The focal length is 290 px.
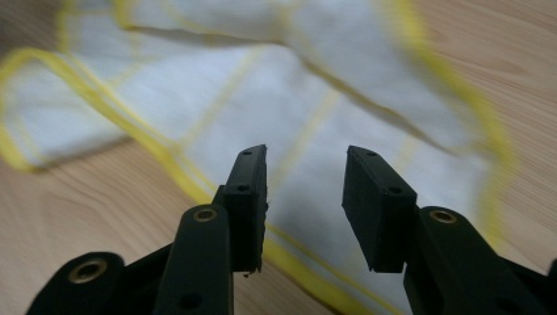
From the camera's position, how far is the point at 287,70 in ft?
0.56

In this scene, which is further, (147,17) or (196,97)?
(147,17)

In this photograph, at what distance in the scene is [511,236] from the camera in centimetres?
12.3

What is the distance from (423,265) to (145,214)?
11.2 centimetres

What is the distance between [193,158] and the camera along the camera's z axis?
0.463 ft

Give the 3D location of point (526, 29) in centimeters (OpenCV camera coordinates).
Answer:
(16.8, -8.6, 19.2)

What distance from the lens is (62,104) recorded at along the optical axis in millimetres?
158

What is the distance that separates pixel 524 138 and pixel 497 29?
0.09 meters

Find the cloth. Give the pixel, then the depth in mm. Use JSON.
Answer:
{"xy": [263, 85], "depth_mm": 164}

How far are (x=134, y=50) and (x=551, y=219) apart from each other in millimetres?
239

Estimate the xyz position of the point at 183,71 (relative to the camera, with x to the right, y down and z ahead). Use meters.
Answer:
(-0.057, -0.051, 0.170)

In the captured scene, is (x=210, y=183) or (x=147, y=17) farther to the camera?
(x=147, y=17)

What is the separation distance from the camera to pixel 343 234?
0.405ft

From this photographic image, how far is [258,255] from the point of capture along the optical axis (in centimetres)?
7.8

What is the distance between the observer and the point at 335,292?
11.2cm

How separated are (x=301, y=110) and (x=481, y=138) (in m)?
0.10

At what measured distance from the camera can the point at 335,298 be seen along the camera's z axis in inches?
4.38

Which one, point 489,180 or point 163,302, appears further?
point 489,180
